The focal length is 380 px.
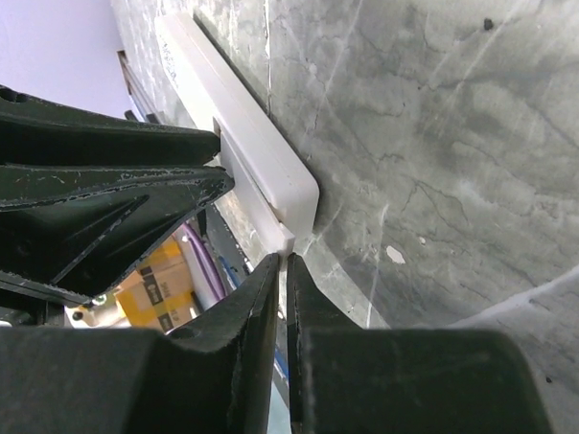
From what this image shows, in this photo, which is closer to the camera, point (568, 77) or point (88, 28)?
point (568, 77)

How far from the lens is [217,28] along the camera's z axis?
0.189 meters

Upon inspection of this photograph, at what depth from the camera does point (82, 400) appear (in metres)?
0.030

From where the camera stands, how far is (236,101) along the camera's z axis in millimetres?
164

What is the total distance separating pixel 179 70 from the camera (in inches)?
7.63

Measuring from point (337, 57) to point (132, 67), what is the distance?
0.535 meters

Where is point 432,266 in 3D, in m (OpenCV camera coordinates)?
(0.039, 0.014, 0.102)

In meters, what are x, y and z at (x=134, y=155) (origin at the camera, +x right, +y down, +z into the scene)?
(-0.067, -0.027, 0.164)

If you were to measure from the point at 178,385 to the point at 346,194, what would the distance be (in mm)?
101

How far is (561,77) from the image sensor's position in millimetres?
58

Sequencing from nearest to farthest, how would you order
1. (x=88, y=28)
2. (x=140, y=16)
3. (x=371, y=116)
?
(x=371, y=116) → (x=140, y=16) → (x=88, y=28)

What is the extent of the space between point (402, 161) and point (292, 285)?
46 mm

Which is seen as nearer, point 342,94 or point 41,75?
point 342,94

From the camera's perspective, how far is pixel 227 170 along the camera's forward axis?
17.2 centimetres

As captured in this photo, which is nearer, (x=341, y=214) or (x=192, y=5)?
(x=341, y=214)

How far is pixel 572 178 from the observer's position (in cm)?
6.2

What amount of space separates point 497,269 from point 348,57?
2.65 inches

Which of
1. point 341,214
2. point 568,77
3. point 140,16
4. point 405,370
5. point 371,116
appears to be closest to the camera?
point 405,370

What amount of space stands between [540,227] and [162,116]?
0.443 meters

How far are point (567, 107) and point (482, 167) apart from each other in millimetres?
20

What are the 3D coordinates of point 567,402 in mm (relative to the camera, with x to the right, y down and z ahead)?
(58, 39, 77)

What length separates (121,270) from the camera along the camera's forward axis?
6.59 inches

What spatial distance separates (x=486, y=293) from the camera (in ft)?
0.287
